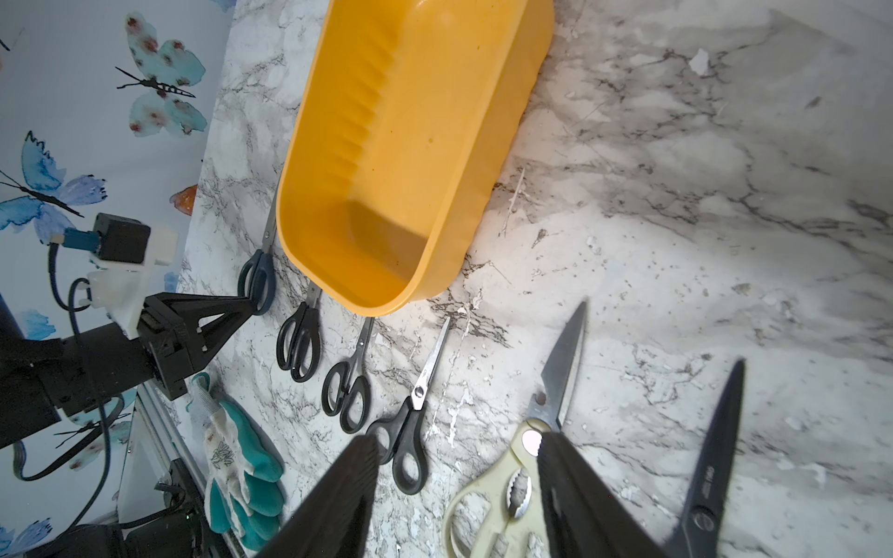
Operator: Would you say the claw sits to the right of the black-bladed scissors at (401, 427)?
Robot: Yep
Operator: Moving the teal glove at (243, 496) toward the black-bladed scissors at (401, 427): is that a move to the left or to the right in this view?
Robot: Right
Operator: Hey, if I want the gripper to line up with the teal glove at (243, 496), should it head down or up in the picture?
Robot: Down
